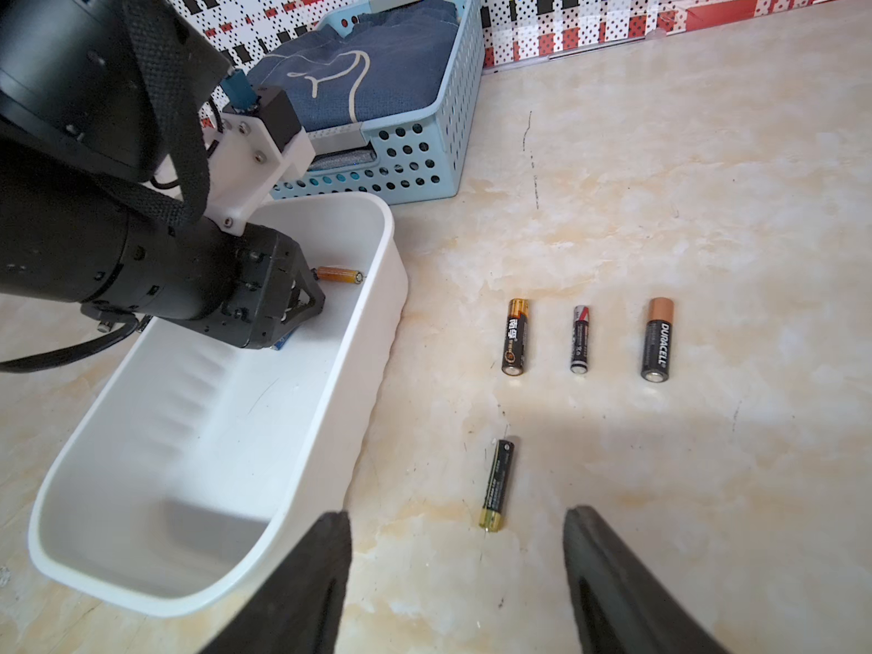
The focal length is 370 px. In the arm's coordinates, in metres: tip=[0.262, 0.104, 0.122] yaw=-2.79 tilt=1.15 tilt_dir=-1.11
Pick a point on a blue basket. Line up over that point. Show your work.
Blue basket: pixel (417, 141)
Going straight down, the gripper lands at: (512, 589)
Offset right in the image ≈ -0.042 m
Offset up in the image ≈ 0.284 m
Image right, in the arm's axes = (cos(yaw), sin(yaw)) = (cos(-2.79), sin(-2.79)) = (-0.939, -0.344)
Image up, in the arm's axes = (-sin(yaw), cos(yaw)) = (0.344, -0.939)
Move = offset right * image right + offset up * image up = -0.042 * (-0.939, -0.344) + 0.284 * (0.344, -0.939) = (0.137, -0.252) m
Goal = tip + move = (0.262, 0.104) + (0.137, -0.252) = (0.399, -0.148) m
Distance to move = sqrt(0.137^2 + (-0.252)^2) = 0.287 m
Lined up before moving (within 0.02 m)? 0.287 >= 0.02, so no
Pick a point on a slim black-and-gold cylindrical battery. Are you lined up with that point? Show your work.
Slim black-and-gold cylindrical battery: pixel (660, 307)
Going straight down, the gripper lands at: (512, 589)
Offset right in the image ≈ 0.106 m
Offset up in the image ≈ 0.133 m
Image right, in the arm's axes = (cos(yaw), sin(yaw)) = (cos(-2.79), sin(-2.79)) = (-0.939, -0.344)
Image up, in the arm's axes = (-sin(yaw), cos(yaw)) = (0.344, -0.939)
Move = offset right * image right + offset up * image up = 0.106 * (-0.939, -0.344) + 0.133 * (0.344, -0.939) = (-0.054, -0.161) m
Goal = tip + move = (0.262, 0.104) + (-0.054, -0.161) = (0.208, -0.057) m
Distance to move = sqrt((-0.054)^2 + (-0.161)^2) = 0.170 m
Lined up (within 0.02 m)? 0.170 >= 0.02, so no
